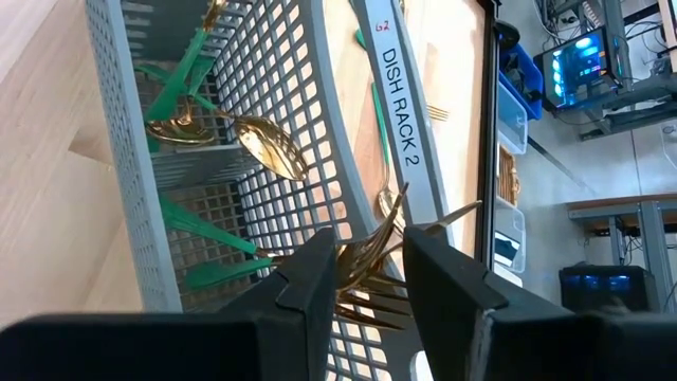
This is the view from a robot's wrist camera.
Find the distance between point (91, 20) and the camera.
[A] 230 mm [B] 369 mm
A
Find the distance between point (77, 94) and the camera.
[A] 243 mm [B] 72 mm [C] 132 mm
A
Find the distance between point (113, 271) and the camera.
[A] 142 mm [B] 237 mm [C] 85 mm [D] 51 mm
B
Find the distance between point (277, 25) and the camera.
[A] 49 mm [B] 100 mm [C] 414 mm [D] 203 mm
D
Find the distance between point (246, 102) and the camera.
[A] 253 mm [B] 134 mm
A
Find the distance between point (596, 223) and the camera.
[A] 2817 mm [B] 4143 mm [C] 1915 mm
A
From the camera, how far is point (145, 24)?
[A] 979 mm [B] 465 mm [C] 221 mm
C
